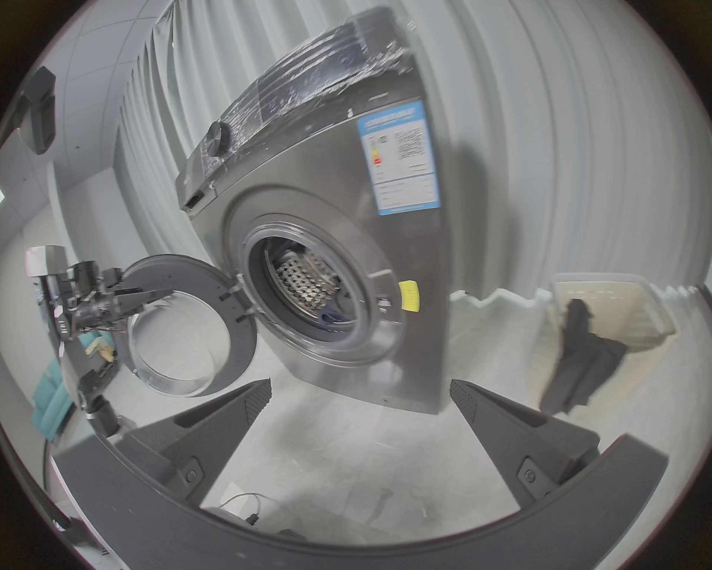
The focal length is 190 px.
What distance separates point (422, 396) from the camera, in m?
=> ~0.452 m
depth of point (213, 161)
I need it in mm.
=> ~255 mm
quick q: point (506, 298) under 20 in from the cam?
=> nope
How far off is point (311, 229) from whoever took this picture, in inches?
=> ~11.4 in
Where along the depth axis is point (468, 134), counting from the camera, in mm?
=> ~495 mm
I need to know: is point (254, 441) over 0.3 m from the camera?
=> yep
